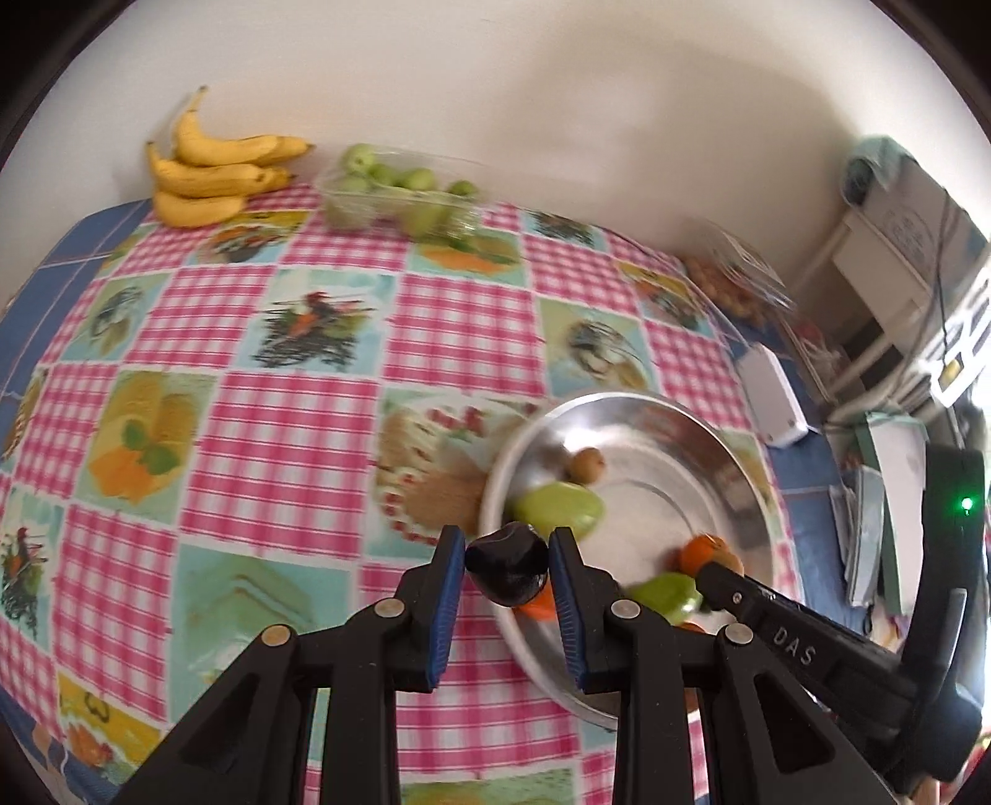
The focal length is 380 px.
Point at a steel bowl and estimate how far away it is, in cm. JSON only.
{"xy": [672, 482], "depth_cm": 28.0}
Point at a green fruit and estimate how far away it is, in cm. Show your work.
Location: (555, 504)
Opposite edges: (533, 489), (590, 530)
Size in the image = √((590 - 533)² + (530 - 489)²) = 70 px
Real size ≈ 4.1 cm
Distance = focal length · real size / size in the image = 380 · 4.1 / 70 = 22.3 cm
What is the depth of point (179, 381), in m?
0.21
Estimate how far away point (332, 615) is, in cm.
17.6
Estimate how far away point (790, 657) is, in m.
0.08
